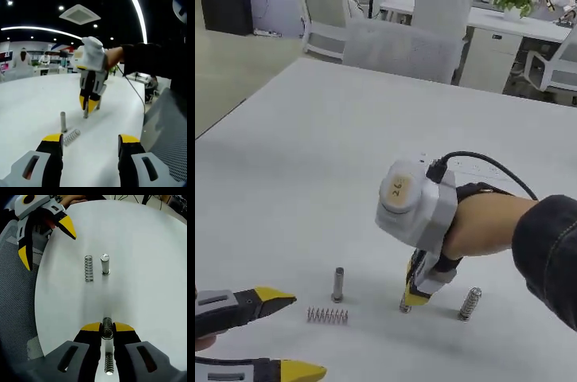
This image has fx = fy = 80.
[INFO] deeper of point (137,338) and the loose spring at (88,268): the loose spring at (88,268)
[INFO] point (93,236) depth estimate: 18 cm
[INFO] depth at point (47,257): 19 cm
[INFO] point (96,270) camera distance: 16 cm
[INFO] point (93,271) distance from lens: 16 cm
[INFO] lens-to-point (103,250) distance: 16 cm
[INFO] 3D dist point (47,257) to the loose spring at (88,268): 13 cm
